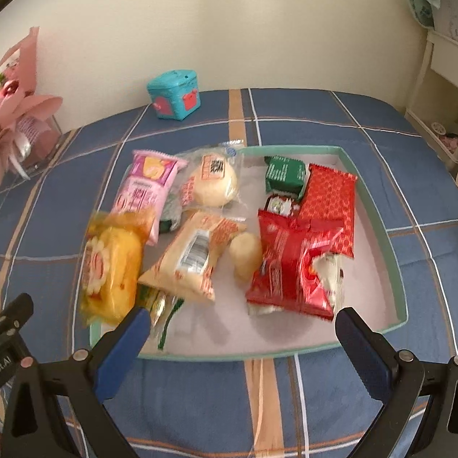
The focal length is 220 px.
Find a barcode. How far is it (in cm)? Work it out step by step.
Position in the image: (196, 257)
Edges: (187, 247), (208, 255)
Apparent size = √((208 - 187)² + (255 - 247)²) = 22 px
Real size ≈ 1.7 cm
Distance = focal length × real size / apparent size = 220 × 1.7 / 22 = 17.0 cm
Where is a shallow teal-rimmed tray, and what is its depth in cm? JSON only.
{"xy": [203, 332], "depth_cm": 18.7}
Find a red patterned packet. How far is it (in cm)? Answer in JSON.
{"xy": [328, 197], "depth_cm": 21.2}
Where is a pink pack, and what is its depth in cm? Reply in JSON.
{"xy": [149, 178], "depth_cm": 19.7}
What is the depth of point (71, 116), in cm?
39.6
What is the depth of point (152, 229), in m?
0.19
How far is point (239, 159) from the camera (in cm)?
24.8
